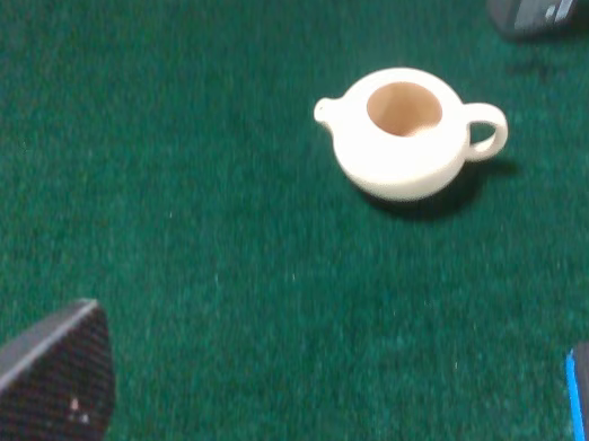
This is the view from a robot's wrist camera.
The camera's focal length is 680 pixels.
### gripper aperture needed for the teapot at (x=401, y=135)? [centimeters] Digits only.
8.3

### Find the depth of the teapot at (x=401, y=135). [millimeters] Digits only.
442

